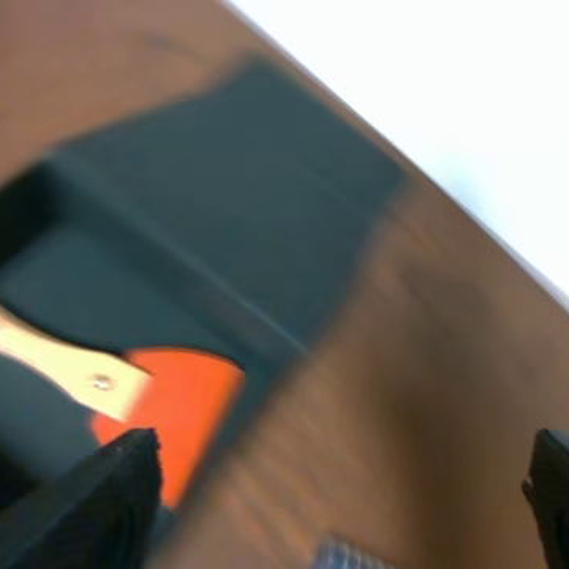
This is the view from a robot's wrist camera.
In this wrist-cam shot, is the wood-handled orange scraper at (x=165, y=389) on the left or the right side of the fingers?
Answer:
left
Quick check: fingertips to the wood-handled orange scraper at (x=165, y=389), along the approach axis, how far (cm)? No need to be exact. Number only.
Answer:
22
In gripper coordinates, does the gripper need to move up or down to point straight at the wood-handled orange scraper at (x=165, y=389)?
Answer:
down
